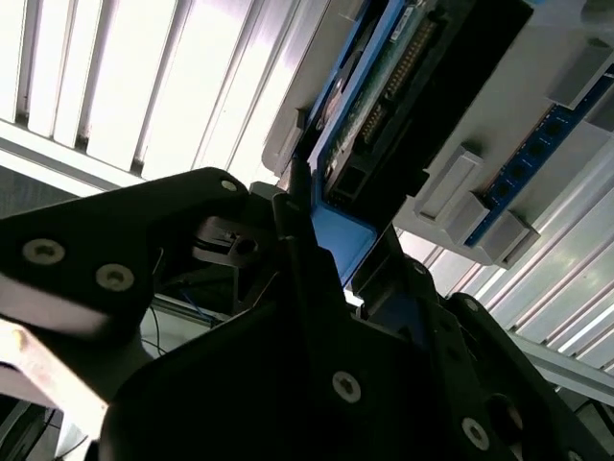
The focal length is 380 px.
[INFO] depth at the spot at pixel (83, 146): 10.4 inches
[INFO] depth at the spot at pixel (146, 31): 8.9 inches
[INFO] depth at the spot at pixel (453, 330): 3.5 inches
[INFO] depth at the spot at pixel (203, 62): 9.2 inches
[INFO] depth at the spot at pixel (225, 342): 2.8 inches
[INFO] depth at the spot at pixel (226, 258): 4.2 inches
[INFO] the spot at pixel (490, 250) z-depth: 11.2 inches
